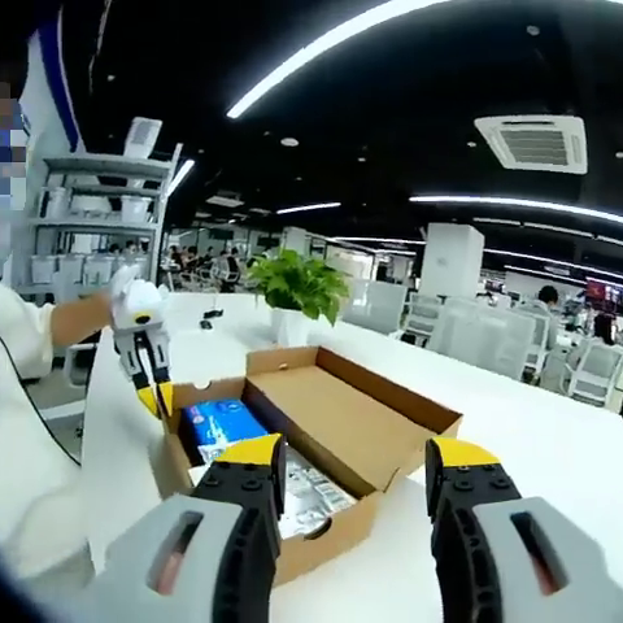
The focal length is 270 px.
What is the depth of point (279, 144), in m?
3.118
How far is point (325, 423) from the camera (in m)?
0.328
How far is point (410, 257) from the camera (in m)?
5.270
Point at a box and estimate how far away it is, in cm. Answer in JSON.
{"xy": [360, 427], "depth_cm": 33.4}
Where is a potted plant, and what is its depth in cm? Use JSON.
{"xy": [300, 286], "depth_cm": 88.0}
